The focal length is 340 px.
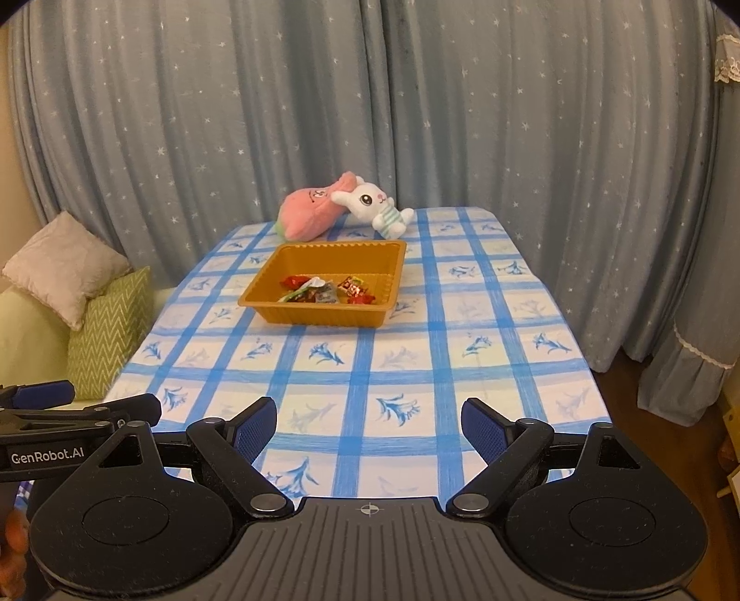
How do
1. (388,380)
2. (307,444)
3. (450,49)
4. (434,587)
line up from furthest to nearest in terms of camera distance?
(450,49) → (388,380) → (307,444) → (434,587)

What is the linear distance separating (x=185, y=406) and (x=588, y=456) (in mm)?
529

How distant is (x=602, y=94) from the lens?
72.4 centimetres

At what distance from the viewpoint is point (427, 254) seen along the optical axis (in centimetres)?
74.9

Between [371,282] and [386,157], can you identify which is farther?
[386,157]

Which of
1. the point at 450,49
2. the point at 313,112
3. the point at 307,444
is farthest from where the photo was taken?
the point at 313,112

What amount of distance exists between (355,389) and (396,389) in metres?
0.057

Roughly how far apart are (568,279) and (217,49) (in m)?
1.474

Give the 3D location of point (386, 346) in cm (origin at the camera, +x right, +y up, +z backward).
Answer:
(2.6, -4.0, -53.3)

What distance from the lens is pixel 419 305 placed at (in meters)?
0.604

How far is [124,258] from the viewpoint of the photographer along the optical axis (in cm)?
116.5

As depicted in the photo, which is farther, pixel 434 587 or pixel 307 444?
pixel 307 444

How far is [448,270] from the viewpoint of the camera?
68.6cm

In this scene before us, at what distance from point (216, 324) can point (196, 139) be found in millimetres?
701

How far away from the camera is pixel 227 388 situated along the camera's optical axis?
1.608 ft

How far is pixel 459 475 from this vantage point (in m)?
0.345

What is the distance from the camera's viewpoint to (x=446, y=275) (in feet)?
2.213

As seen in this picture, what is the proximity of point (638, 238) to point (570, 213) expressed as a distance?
0.284 meters

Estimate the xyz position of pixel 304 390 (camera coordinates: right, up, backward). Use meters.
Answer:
(-0.092, -0.099, -0.477)

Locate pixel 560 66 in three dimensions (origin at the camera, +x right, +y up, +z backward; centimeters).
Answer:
(56.1, 74.3, -69.2)

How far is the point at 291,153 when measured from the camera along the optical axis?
956 millimetres

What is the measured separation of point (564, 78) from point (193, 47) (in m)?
1.124

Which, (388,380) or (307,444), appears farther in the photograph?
(388,380)
